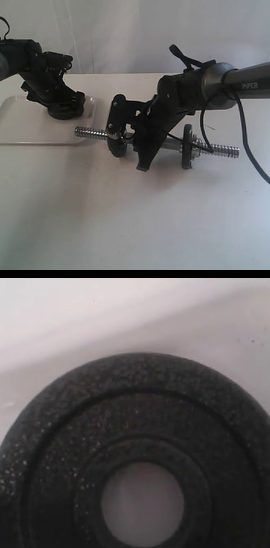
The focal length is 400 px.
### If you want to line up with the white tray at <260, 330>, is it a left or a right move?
Aligning the TCP with the white tray at <260, 330> requires a shift to the right.

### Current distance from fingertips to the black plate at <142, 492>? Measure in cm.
Measured at the fingertips, my distance to the black plate at <142, 492> is 1.1 centimetres.

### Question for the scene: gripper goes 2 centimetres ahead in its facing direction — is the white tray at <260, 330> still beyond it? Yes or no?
yes

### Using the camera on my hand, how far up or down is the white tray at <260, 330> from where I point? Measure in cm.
In the tool frame, the white tray at <260, 330>'s up/down displacement from the approach line is 4.6 centimetres up.

